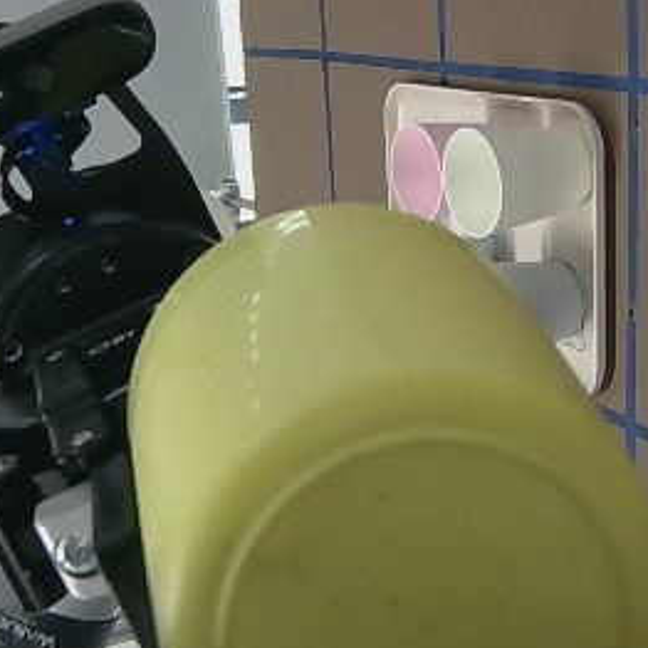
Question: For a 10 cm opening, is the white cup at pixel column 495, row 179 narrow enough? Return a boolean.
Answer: True

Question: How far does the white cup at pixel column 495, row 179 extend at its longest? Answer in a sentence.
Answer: The longest measurement of the white cup at pixel column 495, row 179 is around 10.2 cm.

